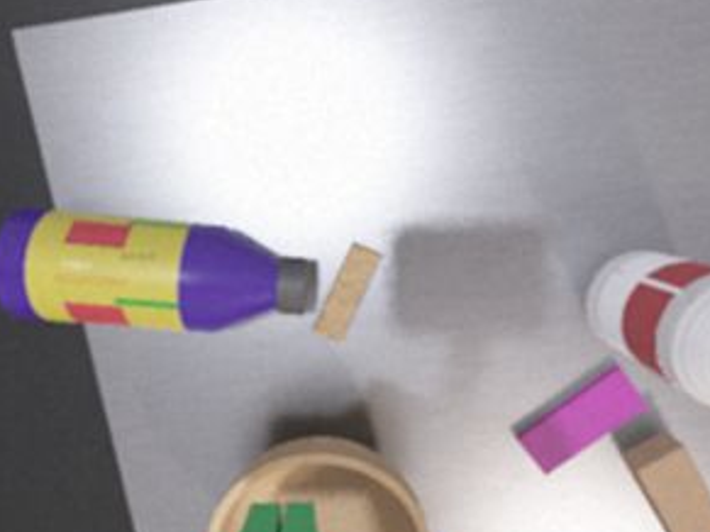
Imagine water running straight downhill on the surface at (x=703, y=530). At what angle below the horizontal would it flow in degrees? 0
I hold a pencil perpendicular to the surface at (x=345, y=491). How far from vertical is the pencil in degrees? 0
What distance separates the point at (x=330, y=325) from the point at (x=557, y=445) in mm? 151
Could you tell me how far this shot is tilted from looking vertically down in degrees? 9
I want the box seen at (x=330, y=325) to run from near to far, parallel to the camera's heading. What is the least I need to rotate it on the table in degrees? 28
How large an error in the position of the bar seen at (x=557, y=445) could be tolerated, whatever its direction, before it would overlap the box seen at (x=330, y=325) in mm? 120
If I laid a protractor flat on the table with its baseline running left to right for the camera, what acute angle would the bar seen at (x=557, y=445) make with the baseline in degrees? 39
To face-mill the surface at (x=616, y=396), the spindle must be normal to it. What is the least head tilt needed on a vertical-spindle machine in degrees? 0
